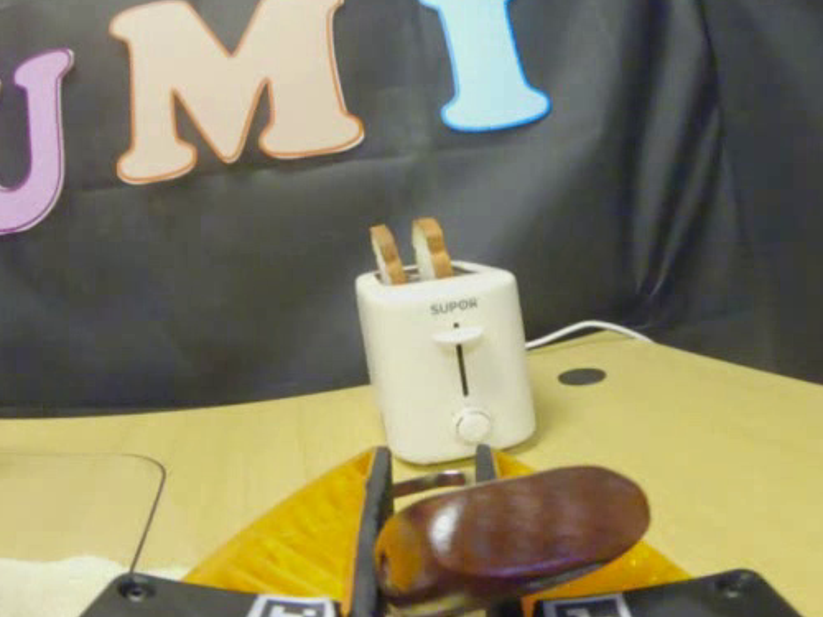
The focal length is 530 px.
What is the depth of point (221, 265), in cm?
68.7
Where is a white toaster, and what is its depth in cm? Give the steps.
Location: (448, 361)
Opposite edges: (369, 372), (524, 351)
Apparent size = √((524 − 369)² + (372 − 351)²) = 156 px
Real size ≈ 12.0 cm
Depth = focal length × real size / apparent size = 530 × 12.0 / 156 = 40.8 cm
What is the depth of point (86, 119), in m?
0.631
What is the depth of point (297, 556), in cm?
8.7
